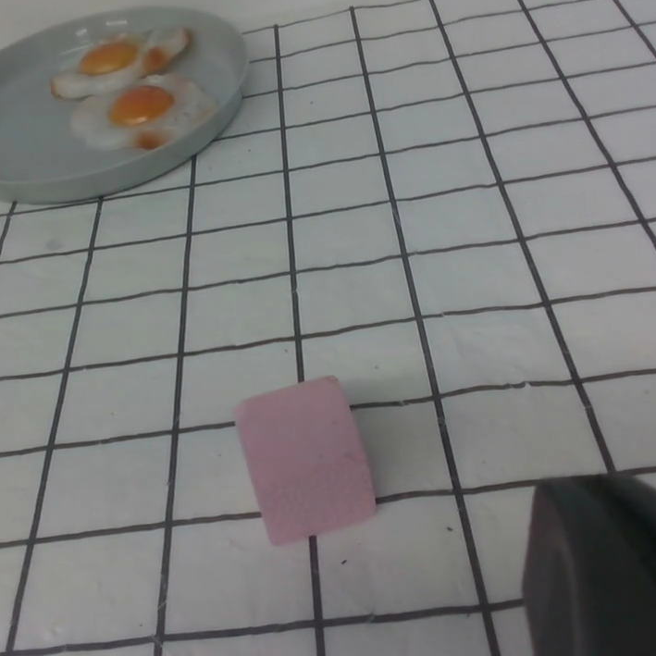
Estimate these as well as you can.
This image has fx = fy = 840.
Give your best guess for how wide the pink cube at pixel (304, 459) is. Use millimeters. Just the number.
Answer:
35
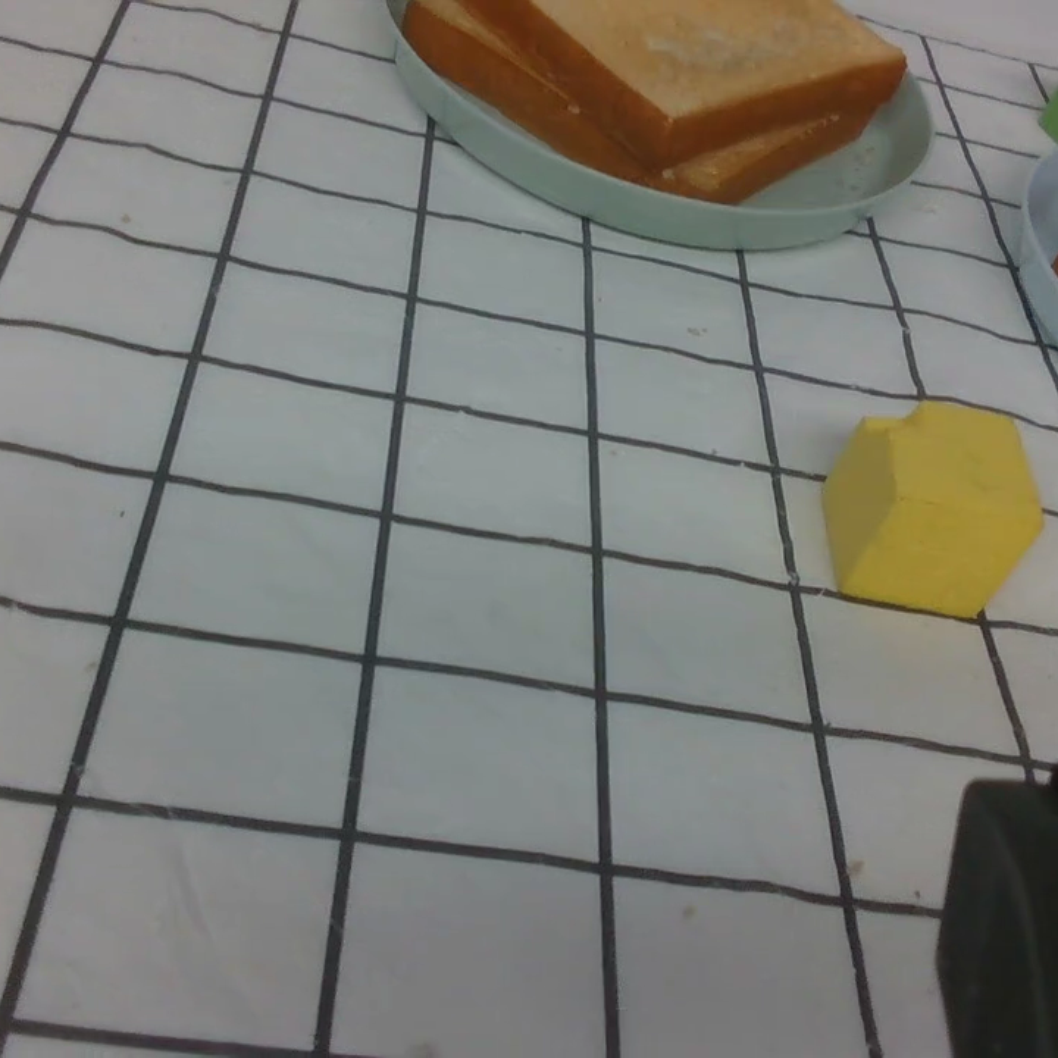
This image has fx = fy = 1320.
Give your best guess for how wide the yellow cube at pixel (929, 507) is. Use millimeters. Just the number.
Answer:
51
